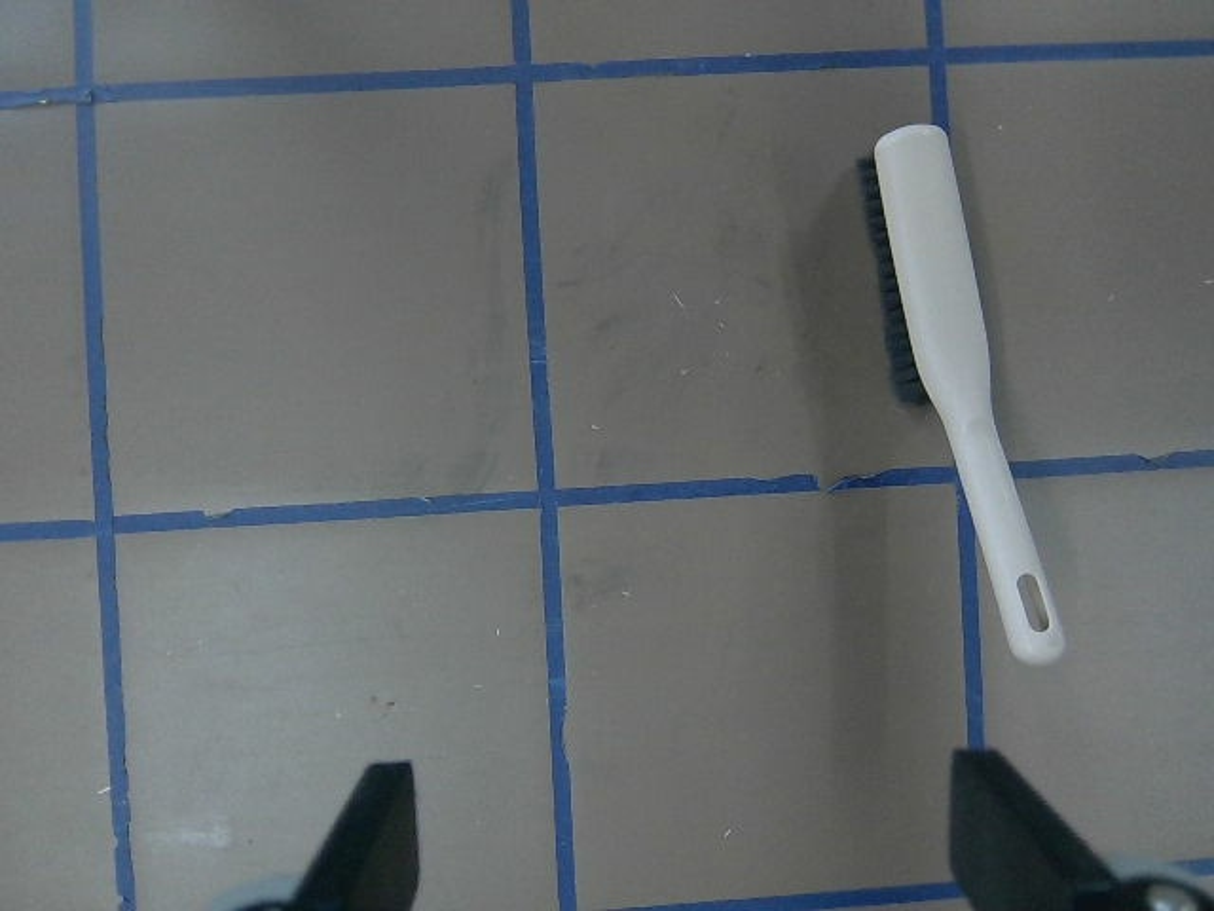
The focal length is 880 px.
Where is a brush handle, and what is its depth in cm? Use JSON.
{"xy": [1010, 551], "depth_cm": 42.2}
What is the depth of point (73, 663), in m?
0.483
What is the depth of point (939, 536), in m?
0.499
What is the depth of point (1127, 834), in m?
0.503
